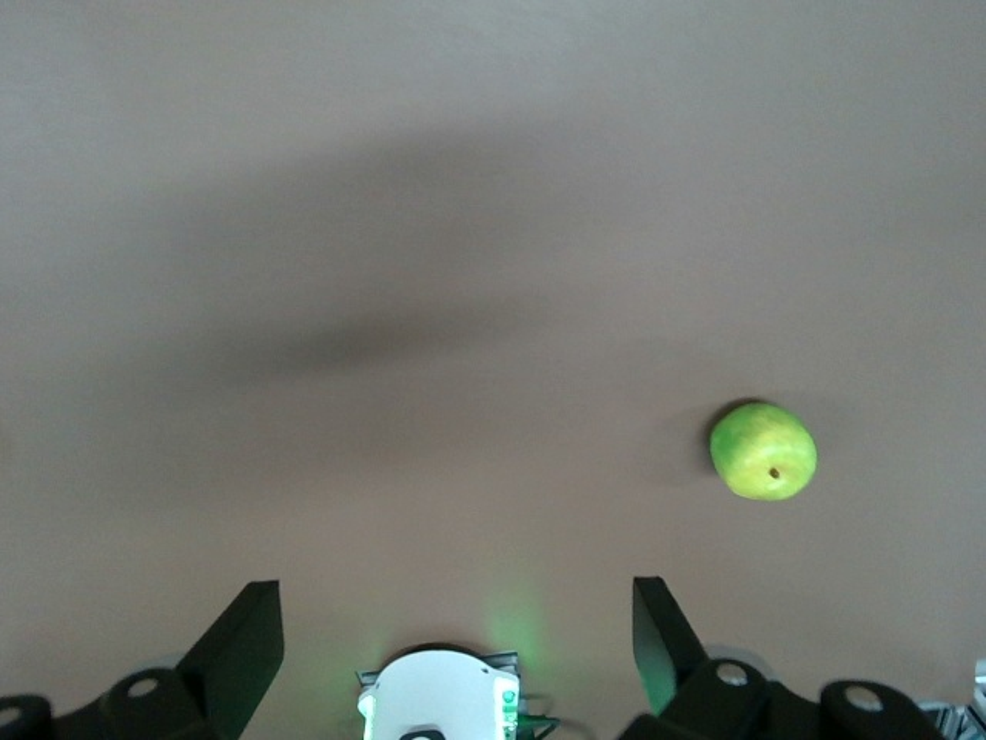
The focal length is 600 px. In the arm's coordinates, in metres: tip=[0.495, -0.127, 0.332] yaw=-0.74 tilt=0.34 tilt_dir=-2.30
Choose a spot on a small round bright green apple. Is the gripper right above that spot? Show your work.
Small round bright green apple: at (764, 455)
Spot straight below the gripper: (475, 259)
Gap right in the image: about 0.230 m
Gap up in the image: about -0.147 m
Image right, in the arm's axes = (cos(yaw), sin(yaw)) = (cos(-0.74), sin(-0.74)) = (0.738, -0.674)
Image up, in the arm's axes = (-sin(yaw), cos(yaw)) = (0.674, 0.738)
Move = gap right * image right + gap up * image up = 0.230 * (0.738, -0.674) + (-0.147) * (0.674, 0.738) = (0.071, -0.264) m
Goal = tip + move = (0.495, -0.127) + (0.071, -0.264) = (0.566, -0.391) m
Distance to move = sqrt(0.071^2 + (-0.264)^2) = 0.273 m
Lined up (within 0.02 m)? 0.273 >= 0.02, so no
